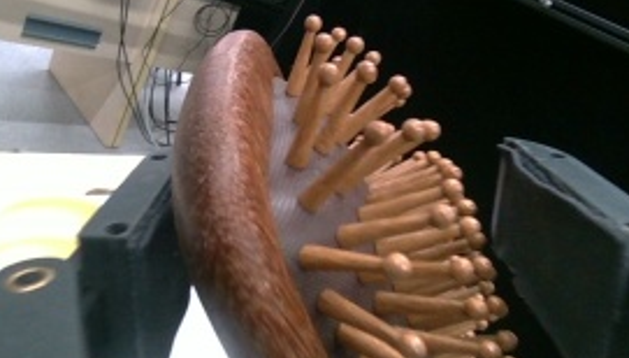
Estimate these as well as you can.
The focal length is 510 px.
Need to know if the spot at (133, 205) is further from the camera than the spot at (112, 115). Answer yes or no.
no
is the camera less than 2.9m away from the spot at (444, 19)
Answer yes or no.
yes
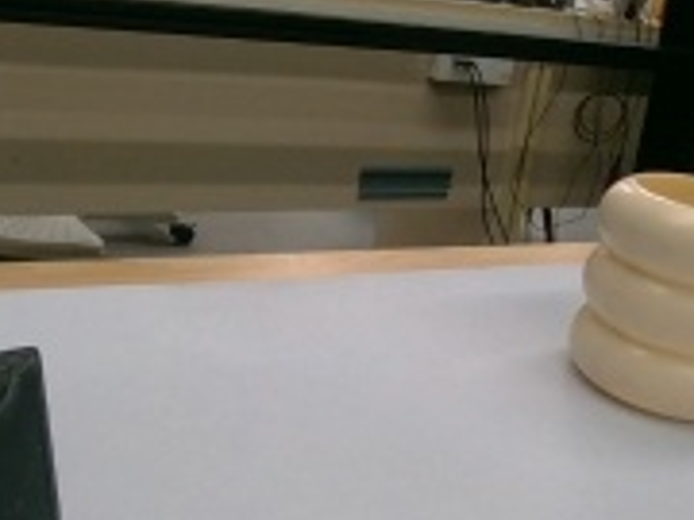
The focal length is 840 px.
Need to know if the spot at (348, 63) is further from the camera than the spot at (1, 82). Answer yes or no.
yes
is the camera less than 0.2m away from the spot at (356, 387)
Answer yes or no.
no
